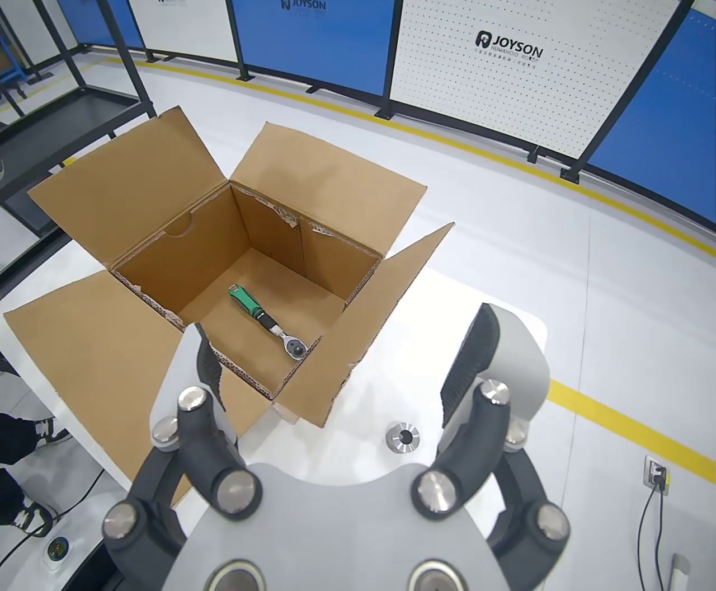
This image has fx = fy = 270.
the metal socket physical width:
5.2cm
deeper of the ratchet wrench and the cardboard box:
The ratchet wrench
